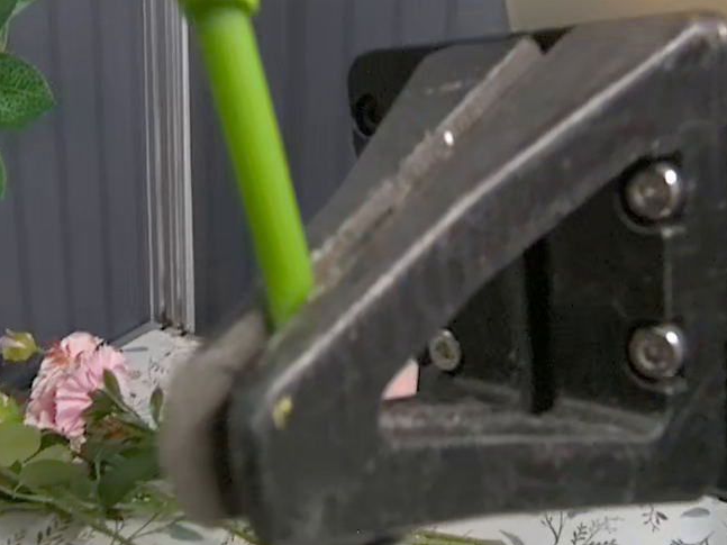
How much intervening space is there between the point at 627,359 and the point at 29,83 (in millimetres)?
286

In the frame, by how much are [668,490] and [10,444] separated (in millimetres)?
589

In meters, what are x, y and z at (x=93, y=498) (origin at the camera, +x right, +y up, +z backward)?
(-0.198, -0.157, -0.579)

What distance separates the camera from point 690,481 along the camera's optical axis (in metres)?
0.097

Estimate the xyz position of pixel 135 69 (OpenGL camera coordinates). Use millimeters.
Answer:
(-250, 212, -854)

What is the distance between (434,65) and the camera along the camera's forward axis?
0.358ft

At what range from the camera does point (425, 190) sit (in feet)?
0.262

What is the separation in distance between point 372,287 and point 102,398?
634mm

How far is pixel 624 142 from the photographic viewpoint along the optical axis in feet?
0.273

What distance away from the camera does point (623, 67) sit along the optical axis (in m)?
0.085

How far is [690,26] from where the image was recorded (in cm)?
8.7

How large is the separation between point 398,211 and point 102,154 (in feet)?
2.684

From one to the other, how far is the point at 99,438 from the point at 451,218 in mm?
625

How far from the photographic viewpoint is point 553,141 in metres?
0.079

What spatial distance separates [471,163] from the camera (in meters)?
0.081

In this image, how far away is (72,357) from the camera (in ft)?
2.430

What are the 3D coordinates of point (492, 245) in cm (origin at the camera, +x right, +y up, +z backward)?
(1.3, 0.3, -7.7)
